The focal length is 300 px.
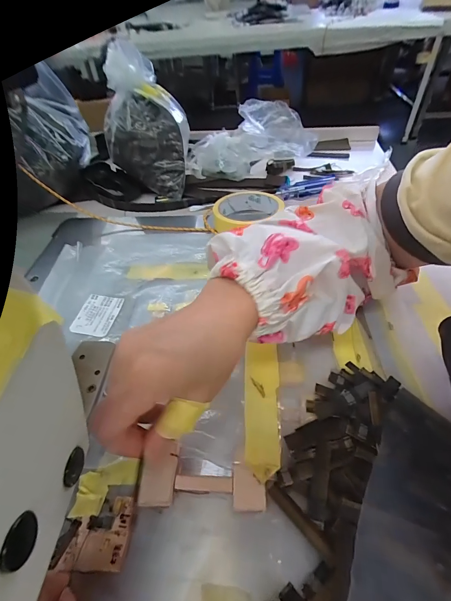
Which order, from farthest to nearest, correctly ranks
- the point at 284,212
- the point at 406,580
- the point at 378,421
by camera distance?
1. the point at 284,212
2. the point at 378,421
3. the point at 406,580

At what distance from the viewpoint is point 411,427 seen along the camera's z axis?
20.6cm

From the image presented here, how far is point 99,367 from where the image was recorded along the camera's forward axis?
0.27m

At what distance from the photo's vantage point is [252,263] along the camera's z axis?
0.678ft

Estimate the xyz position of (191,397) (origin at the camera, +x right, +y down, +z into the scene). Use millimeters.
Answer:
(-20, 57, 175)

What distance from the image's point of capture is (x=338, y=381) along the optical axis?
9.45 inches

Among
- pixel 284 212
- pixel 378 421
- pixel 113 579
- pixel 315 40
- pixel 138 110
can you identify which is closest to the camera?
pixel 113 579

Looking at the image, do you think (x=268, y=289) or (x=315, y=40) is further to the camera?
(x=315, y=40)

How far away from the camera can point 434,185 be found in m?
0.21

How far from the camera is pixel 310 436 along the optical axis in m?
0.21

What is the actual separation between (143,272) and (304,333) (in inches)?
8.06

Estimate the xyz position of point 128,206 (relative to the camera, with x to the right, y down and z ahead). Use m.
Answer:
(-0.148, -0.143, 0.458)

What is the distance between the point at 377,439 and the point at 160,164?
430 millimetres

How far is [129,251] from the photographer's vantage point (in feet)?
1.23

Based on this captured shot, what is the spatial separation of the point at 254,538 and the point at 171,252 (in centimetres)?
29.0

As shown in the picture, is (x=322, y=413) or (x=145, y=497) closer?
(x=145, y=497)

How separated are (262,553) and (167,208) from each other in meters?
0.41

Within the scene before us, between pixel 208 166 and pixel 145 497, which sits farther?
pixel 208 166

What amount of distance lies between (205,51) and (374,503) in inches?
110.92

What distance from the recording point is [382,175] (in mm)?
519

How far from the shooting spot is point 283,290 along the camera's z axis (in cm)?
19.8

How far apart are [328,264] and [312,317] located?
0.04 metres

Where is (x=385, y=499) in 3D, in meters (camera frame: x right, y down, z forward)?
(0.093, 0.116, 0.175)
